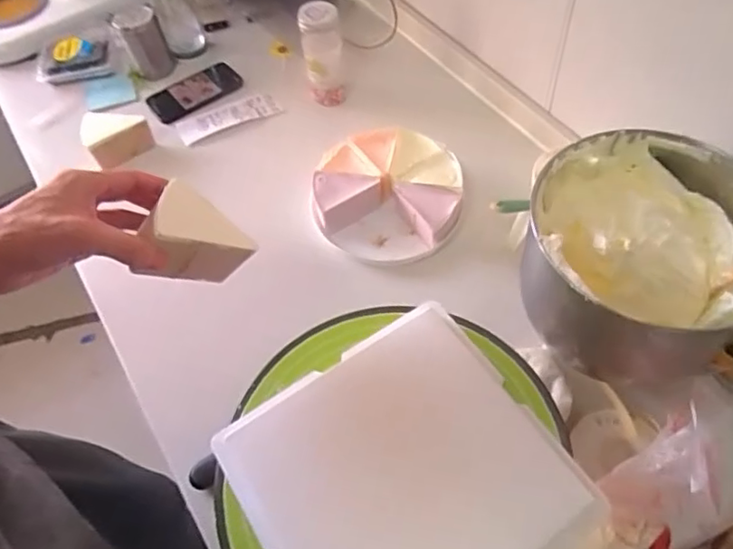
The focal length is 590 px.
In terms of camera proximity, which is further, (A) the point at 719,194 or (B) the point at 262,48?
(B) the point at 262,48

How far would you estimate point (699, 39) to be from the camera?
78.2 centimetres

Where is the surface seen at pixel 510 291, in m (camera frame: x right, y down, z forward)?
(0.178, 0.021, 0.711)

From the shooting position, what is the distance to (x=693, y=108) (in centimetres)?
89.3

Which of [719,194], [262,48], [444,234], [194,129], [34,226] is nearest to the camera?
[34,226]

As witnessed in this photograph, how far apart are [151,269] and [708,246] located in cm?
50.6

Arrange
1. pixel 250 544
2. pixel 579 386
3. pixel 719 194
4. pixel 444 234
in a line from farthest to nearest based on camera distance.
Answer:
pixel 444 234, pixel 579 386, pixel 719 194, pixel 250 544

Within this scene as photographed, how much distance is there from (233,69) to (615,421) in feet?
2.613

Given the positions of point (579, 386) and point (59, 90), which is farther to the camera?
point (59, 90)

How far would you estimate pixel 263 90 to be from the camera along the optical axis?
3.166 ft

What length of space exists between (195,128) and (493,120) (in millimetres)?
464

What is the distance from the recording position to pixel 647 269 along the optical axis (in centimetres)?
53.6

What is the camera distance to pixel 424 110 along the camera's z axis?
0.976 metres

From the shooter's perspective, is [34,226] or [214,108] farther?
[214,108]

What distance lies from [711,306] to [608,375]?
0.117m

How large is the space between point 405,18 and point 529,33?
0.694 feet

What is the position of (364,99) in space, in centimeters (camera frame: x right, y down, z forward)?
(-0.3, -30.5, 100.8)

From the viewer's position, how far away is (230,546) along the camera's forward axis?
1.565ft

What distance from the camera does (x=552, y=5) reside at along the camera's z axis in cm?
85.1

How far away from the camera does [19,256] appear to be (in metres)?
0.418

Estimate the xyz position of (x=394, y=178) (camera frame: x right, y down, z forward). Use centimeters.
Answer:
(3.7, -12.7, 76.9)

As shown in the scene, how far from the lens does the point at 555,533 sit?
0.440 meters

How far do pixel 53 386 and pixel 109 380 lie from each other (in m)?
0.141
